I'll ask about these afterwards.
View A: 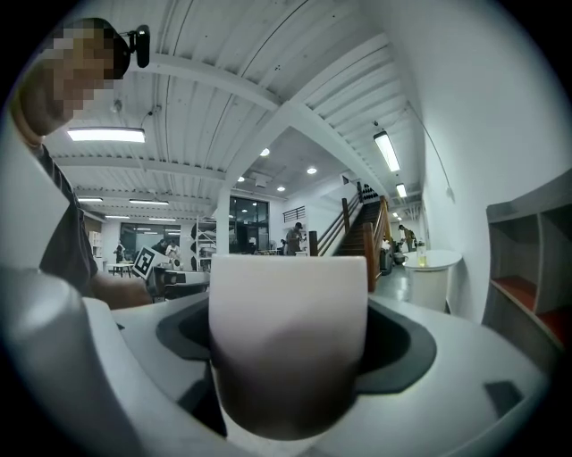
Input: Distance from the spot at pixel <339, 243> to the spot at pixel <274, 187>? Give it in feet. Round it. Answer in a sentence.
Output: In the real scene, the spot at pixel <274, 187> and the spot at pixel <339, 243> are separated by 18 ft, point to point.
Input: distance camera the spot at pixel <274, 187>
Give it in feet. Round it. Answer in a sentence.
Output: Along the camera's viewing axis, the spot at pixel <274, 187> is 26 ft out.
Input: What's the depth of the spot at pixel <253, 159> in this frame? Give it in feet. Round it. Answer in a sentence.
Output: The camera sees the spot at pixel <253, 159> at a depth of 7 ft.
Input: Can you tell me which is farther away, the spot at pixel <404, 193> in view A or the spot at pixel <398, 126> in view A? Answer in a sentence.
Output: Between the spot at pixel <398, 126> in view A and the spot at pixel <404, 193> in view A, the one that lies farther from the camera is the spot at pixel <404, 193> in view A.
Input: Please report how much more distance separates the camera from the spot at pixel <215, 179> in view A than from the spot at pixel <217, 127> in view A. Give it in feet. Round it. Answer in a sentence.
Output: The additional distance from the camera to the spot at pixel <215, 179> in view A, beyond the spot at pixel <217, 127> in view A, is 4 ft.
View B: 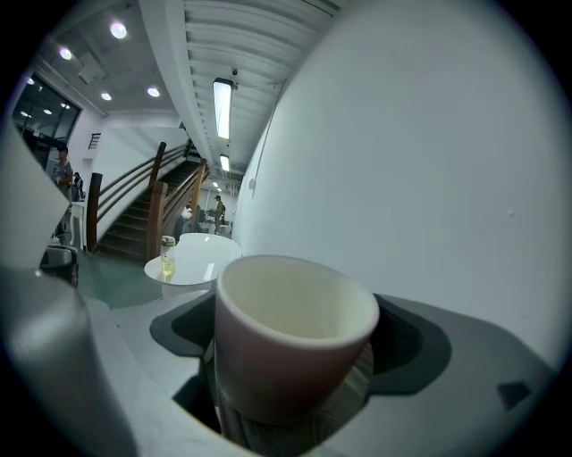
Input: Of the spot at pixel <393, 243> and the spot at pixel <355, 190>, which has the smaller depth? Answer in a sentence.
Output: Out of the spot at pixel <393, 243> and the spot at pixel <355, 190>, closest to the camera is the spot at pixel <393, 243>.
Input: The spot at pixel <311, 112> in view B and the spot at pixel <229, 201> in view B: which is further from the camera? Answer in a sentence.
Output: In terms of distance to the camera, between the spot at pixel <311, 112> in view B and the spot at pixel <229, 201> in view B the larger belongs to the spot at pixel <229, 201> in view B.
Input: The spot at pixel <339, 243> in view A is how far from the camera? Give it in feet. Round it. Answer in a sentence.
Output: The camera is separated from the spot at pixel <339, 243> in view A by 14 ft.
